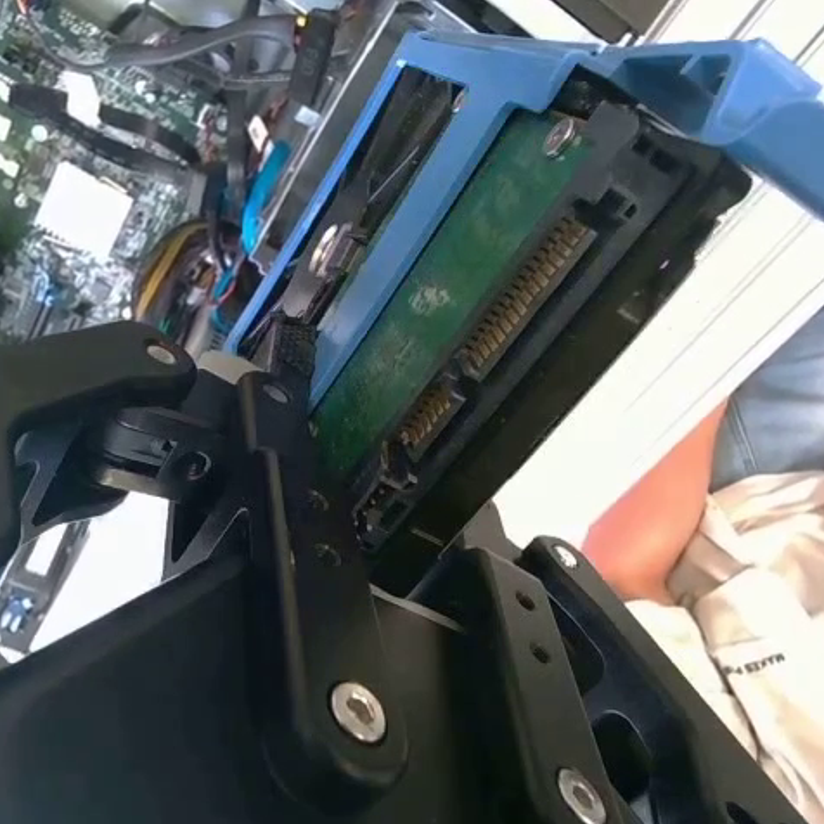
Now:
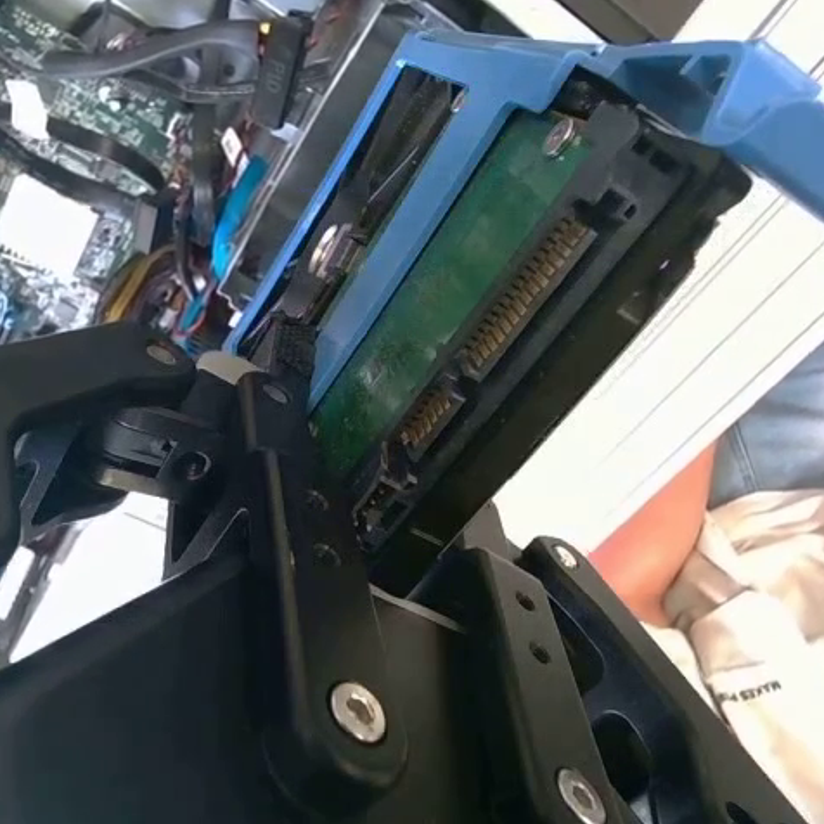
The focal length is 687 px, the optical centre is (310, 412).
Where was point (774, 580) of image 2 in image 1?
[774, 558]
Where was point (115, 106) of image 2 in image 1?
[150, 98]
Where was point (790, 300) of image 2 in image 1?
[779, 279]
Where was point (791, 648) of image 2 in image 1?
[794, 622]
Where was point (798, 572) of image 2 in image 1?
[797, 549]
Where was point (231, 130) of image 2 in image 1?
[257, 118]
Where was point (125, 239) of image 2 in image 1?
[156, 221]
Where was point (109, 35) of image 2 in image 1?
[146, 33]
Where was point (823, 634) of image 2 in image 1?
[823, 608]
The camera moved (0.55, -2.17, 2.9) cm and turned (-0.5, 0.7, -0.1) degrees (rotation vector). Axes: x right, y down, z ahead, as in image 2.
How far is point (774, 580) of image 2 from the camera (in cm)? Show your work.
In image 1: (774, 558)
Lens distortion: small
Corrected for the turn = (774, 558) rotated by (0.5, -0.7, 0.1) degrees = (761, 551)
Shift in y = 551 - 580 = -29 px
Pixels from centre = 551 - 412 = 139 px
Depth = (focal length * move down - pixels from centre * move ahead) / shift = (687 * (-2.17) - 139 * 2.9) / (-29) = (-1490.79 - 403.1) / (-29) = -1893.89 / (-29) = 65.3 cm
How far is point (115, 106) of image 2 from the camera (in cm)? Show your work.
In image 1: (150, 98)
Lens distortion: small
Corrected for the turn = (150, 98) rotated by (0.5, -0.7, 0.1) degrees = (141, 90)
Shift in x = 141 - 115 = 26 px
Pixels from centre = 141 - 310 = -169 px
Depth = (focal length * move right - pixels from centre * move ahead) / shift = (687 * 0.55 - (-169) * 2.9) / 26 = (377.85 - (-490.1)) / 26 = 867.95 / 26 = 33.4 cm
